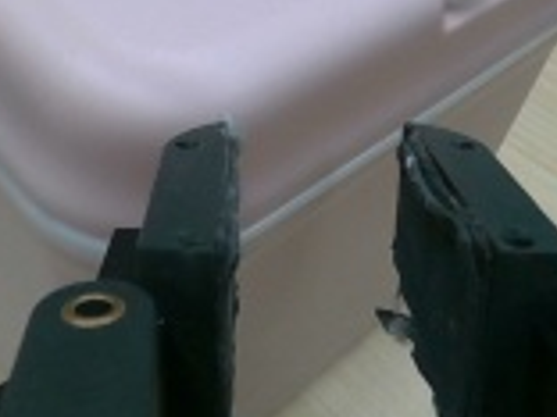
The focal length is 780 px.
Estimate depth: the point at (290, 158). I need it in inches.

4.9

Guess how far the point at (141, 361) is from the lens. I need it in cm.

6.4

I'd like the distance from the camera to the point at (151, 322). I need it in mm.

68

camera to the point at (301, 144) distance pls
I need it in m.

0.126

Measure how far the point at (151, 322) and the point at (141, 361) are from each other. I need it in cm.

0.5

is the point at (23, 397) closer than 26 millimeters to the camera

no

